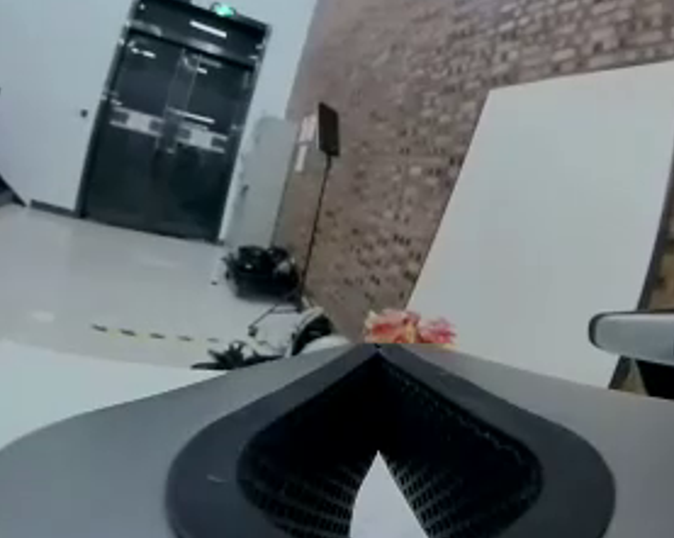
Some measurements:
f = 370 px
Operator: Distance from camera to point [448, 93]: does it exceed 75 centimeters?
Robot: yes
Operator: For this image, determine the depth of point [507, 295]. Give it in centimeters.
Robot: 119
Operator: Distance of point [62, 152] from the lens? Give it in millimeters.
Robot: 3992
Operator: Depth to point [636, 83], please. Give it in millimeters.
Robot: 878
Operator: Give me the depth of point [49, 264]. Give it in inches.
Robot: 109
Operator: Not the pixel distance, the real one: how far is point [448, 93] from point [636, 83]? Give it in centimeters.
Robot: 112
